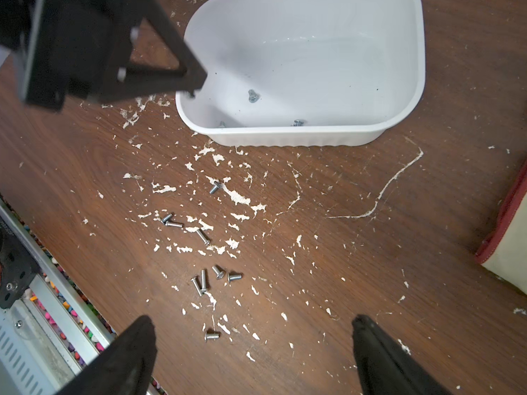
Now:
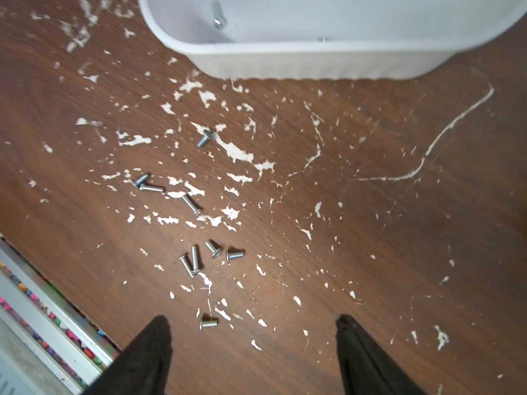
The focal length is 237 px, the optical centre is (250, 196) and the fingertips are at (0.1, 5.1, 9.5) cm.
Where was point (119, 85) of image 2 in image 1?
[156, 151]
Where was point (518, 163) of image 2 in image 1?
[448, 205]
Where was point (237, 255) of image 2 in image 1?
[236, 278]
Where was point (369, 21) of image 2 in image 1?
[325, 109]
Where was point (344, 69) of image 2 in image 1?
[310, 140]
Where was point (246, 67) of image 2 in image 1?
[244, 140]
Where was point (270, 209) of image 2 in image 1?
[262, 241]
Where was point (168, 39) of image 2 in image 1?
[192, 125]
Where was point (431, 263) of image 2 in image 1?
[390, 284]
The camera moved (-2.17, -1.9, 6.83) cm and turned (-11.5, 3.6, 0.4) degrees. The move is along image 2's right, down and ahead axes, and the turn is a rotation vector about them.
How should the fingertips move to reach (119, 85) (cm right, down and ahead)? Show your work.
Match in image 1: (156, 151)
Lens distortion: small, but non-square pixels can throw off triangulation
Depth by eye ~ 24.2 cm
Right of the camera ~ -13.5 cm
Down from the camera ~ -10.6 cm
From the fingertips = (right, down, depth) - fingertips = (-13.5, -10.6, 24.2) - (0.1, 5.1, 9.5) = (-13.6, -15.7, 14.7) cm
Between the fingers? no
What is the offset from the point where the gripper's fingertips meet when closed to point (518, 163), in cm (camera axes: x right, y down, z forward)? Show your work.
Match in image 1: (448, 205)
Lens distortion: small
With the camera's turn undone = (448, 205) rotated by (11.5, -3.6, -0.4) degrees = (426, 157)
Shift in x = 426 - 518 = -92 px
Pixels from centre = 426 - 250 = 176 px
Depth = (focal length * move right - pixels from centre * move ahead) / shift = (237 * (-2.17) - 176 * 6.83) / (-92) = (-514.29 - 1202.08) / (-92) = -1716.37 / (-92) = 18.7 cm
Right of the camera ~ 21.2 cm
Down from the camera ~ -2.4 cm
From the fingertips = (right, down, depth) - fingertips = (21.2, -2.4, 18.7) - (0.1, 5.1, 9.5) = (21.1, -7.5, 9.2) cm
Between the fingers? no
